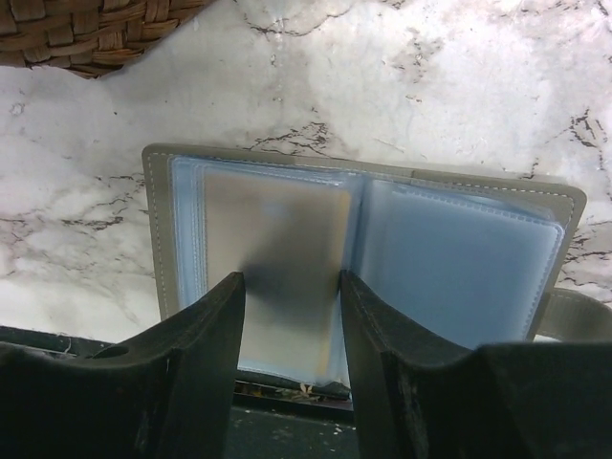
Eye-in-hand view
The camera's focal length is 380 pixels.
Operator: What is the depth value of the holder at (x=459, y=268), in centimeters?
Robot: Somewhere near 13.5 cm.
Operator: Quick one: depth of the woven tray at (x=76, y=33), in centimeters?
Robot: Looks like 9.9 cm.
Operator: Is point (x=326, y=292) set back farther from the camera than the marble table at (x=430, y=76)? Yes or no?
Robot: yes
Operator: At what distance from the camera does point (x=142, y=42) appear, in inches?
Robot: Somewhere near 4.7 in.
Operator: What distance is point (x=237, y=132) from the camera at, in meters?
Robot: I'd say 0.141 m.
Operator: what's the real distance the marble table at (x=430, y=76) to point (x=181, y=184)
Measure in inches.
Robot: That's roughly 3.8 in.
